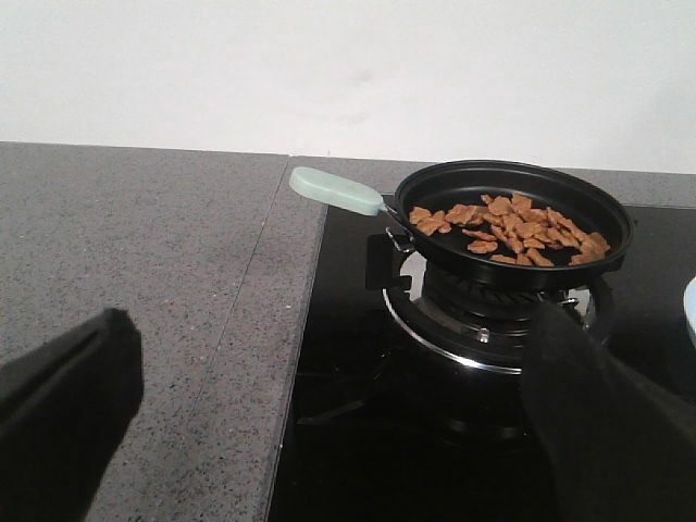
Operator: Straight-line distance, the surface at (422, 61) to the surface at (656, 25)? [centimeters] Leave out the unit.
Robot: 24.7
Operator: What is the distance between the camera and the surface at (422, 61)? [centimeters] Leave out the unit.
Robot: 60.7
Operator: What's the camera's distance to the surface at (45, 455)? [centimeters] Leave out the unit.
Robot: 7.0
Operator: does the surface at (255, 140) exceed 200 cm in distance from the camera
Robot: No
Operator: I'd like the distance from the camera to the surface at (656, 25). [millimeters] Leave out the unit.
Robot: 571
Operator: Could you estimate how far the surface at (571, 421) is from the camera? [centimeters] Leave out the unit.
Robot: 8.7
